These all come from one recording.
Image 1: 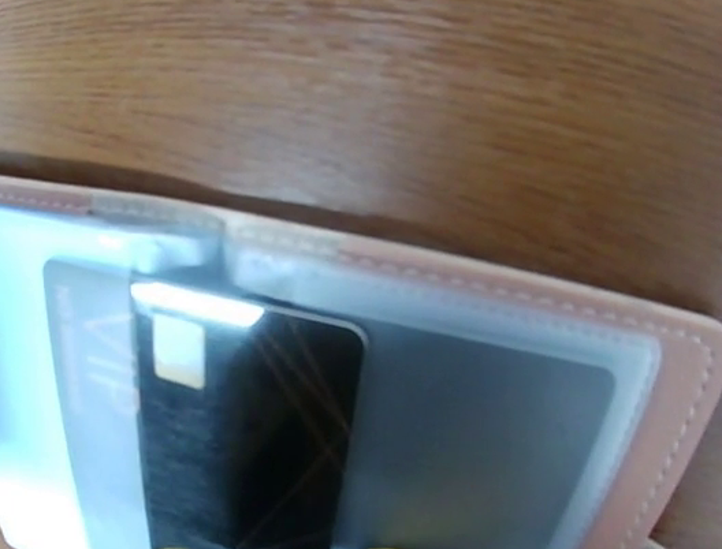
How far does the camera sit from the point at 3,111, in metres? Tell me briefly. Somewhere near 0.090 m.
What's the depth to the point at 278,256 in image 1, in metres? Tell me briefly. 0.078 m from the camera.
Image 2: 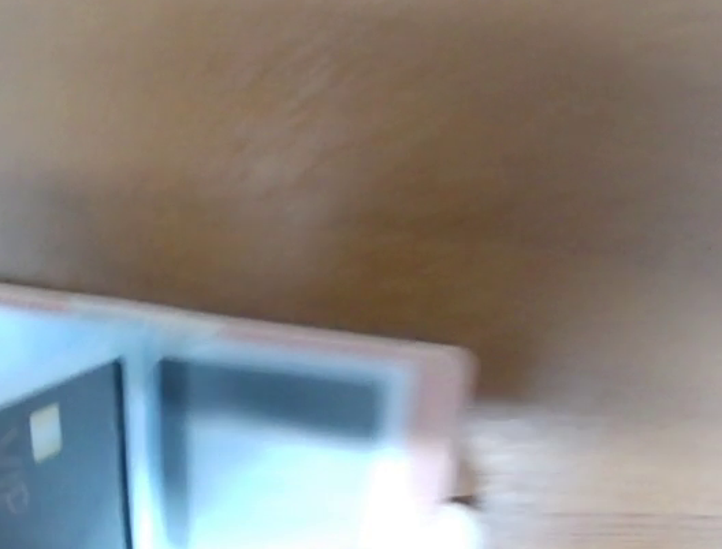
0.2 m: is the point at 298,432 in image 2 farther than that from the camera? no
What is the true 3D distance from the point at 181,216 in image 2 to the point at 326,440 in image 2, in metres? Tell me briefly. Close to 0.064 m.
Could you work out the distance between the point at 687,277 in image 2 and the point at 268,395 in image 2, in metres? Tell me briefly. Around 0.106 m.
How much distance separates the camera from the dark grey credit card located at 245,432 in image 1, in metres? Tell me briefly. Somewhere near 0.087 m.
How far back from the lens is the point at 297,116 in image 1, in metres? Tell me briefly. The camera is 0.076 m from the point at 297,116 in image 1.
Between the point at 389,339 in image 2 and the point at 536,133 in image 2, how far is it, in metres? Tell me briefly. Roughly 0.058 m.
